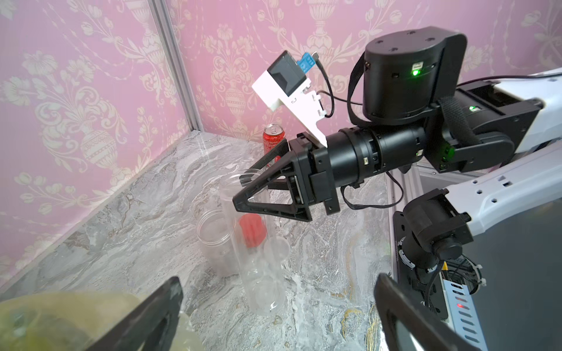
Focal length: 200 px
The gripper, to aim squarely at the tall jar, must move in the image down.
Along the tool axis, the tall jar sits beyond the tool tip by 16.1 centimeters.
Taken left-right from the claw, the tall jar is located 1.9 centimeters left.
